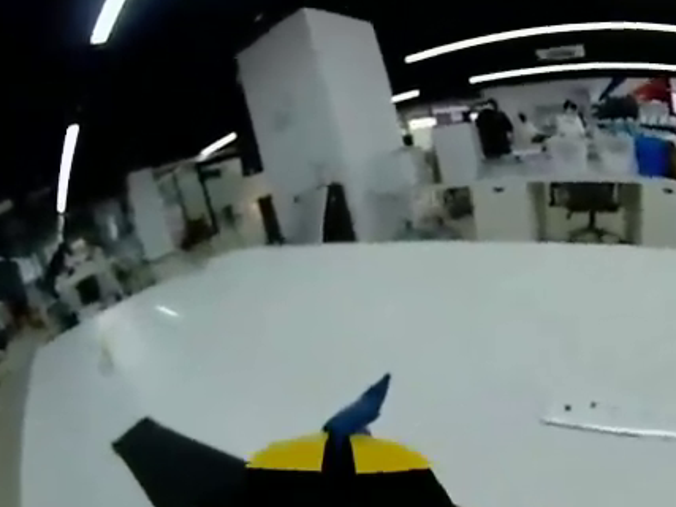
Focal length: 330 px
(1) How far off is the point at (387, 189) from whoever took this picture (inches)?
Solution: 103.4
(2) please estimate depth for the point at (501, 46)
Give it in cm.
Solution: 444.7
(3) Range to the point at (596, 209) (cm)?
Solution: 227.2
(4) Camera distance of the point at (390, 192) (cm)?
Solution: 260.8
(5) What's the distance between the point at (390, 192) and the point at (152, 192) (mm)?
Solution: 4286
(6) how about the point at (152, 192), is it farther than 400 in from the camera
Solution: no
